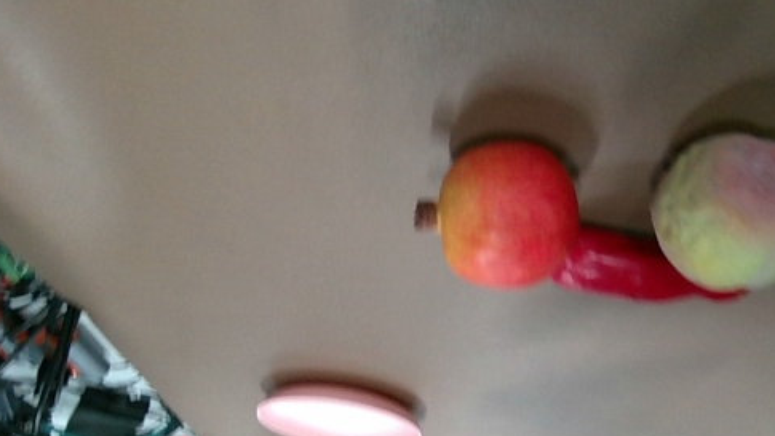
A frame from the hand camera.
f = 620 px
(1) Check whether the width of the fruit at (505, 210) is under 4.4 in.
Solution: Yep.
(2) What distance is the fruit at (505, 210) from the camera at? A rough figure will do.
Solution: 12 in.
